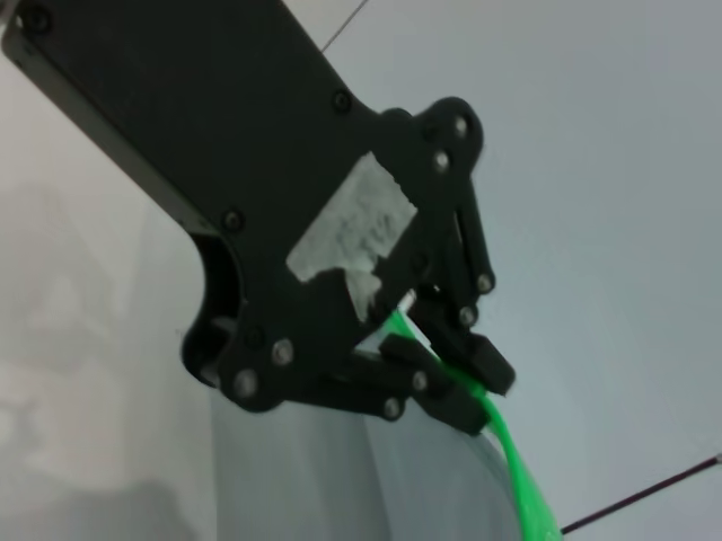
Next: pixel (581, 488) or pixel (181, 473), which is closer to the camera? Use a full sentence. When pixel (581, 488) and pixel (181, 473) are compared by distance to the camera, the closer is pixel (181, 473).
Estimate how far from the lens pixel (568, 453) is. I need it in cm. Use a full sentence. From the viewpoint of this photo, pixel (568, 453) is 45.5 cm away.
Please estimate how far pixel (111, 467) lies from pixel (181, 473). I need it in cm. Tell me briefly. Straight-line distance, pixel (111, 467) to pixel (181, 473): 3.0 cm.
